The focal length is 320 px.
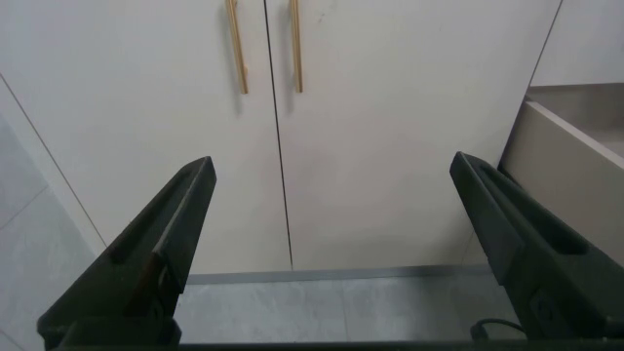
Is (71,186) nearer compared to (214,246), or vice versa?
(71,186)

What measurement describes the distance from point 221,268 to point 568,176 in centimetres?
69.5

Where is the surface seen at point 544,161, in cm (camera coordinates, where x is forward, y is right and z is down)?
(50.7, 37.9, -2.8)

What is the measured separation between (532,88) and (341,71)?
13.12 inches

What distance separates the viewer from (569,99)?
547 millimetres

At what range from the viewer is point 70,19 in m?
0.413

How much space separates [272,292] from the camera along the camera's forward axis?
86.9 centimetres

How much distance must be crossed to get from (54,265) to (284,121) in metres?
0.516

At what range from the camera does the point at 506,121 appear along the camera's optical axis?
0.538 meters

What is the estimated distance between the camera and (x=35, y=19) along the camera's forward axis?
1.352ft

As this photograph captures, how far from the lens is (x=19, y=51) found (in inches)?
17.12

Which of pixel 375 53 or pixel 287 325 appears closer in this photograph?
pixel 375 53

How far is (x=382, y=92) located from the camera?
495 millimetres

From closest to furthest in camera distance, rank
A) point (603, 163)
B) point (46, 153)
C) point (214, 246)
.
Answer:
point (603, 163) → point (46, 153) → point (214, 246)

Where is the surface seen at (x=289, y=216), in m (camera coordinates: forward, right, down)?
(0.659, -0.043, 0.078)

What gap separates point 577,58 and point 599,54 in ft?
0.106

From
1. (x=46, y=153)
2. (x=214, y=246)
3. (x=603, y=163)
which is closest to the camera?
(x=603, y=163)

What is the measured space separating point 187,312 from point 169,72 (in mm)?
634

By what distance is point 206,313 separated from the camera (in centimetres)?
82.6

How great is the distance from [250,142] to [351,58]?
21.4 centimetres

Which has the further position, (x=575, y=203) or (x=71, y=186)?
(x=71, y=186)

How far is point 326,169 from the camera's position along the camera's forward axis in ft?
1.919

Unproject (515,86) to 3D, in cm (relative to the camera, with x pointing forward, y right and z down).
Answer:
(49.9, 32.6, -14.7)
